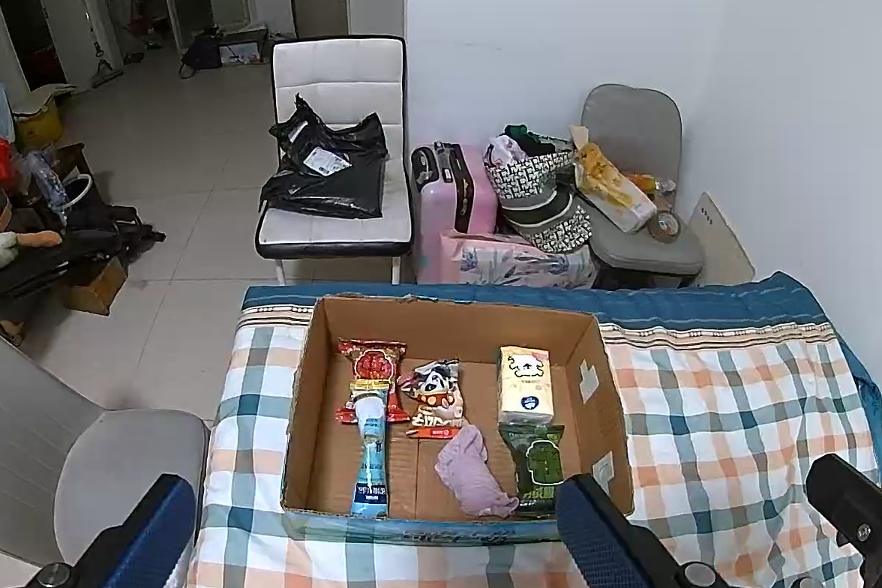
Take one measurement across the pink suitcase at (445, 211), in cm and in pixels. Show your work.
Physical span: about 24.2 cm
Endpoints: (416, 213), (497, 209)
Apparent span = sqrt((497 - 416)^2 + (213 - 209)^2) = 81 px
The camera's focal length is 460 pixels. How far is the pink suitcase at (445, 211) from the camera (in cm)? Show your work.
Depth = focal length * physical span / apparent span = 460 * 24.2 / 81 = 137.4 cm
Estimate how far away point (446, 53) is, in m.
1.190
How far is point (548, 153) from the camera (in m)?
1.270
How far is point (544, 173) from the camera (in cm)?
118.4
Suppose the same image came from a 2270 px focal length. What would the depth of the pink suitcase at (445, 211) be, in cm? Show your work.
Depth = focal length * physical span / apparent span = 2270 * 24.2 / 81 = 678.2 cm
